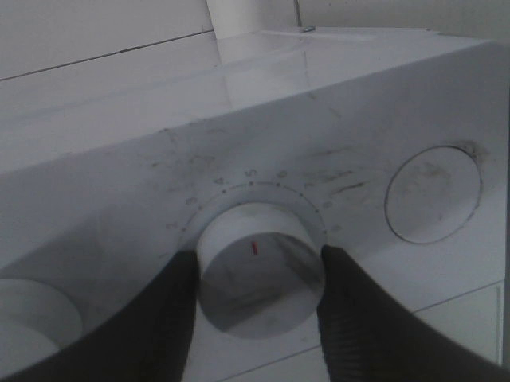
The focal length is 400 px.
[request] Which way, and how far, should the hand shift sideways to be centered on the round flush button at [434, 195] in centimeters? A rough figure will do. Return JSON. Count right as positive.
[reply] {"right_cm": 6}
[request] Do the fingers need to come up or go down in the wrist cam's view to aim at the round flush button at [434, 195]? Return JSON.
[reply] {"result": "up"}
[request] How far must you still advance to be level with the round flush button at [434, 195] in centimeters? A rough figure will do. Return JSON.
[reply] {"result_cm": 2}
